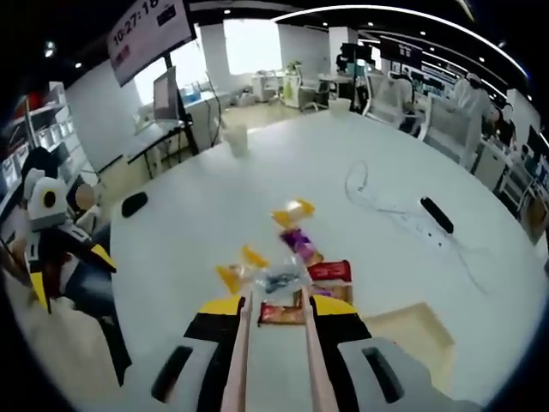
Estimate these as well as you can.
Q1. Find the distance between the spot at pixel (327,227) and the spot at pixel (346,115). Measure in m. Answer in JSON.
A1. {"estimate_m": 0.749}

Q2. How far away from the viewer does the spot at pixel (142,206) sit, in m? Answer in JSON.
A2. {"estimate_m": 0.424}

Q3. Can you see whether the spot at pixel (338,237) or the spot at pixel (346,115) is farther from the camera? Answer in JSON.
A3. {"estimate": "spot at pixel (346,115)"}

Q4. What depth does the camera see the spot at pixel (405,104) at, in m? Answer in JSON.
A4. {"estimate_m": 1.200}

Q5. Find the real distance, not the image one, between the spot at pixel (405,104) and the spot at pixel (338,237). Measure in m. Answer in JSON.
A5. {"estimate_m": 1.795}

Q6. Figure out whether the spot at pixel (148,255) or the spot at pixel (266,361) is nearer the camera. Answer in JSON.
A6. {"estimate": "spot at pixel (266,361)"}

Q7. Length of the straight line joining the spot at pixel (142,206) and the spot at pixel (266,361), in m? Answer in JSON.
A7. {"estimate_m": 0.497}

Q8. In this picture, how far from the camera is the spot at pixel (327,227), in m? Answer in JSON.
A8. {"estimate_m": 0.334}

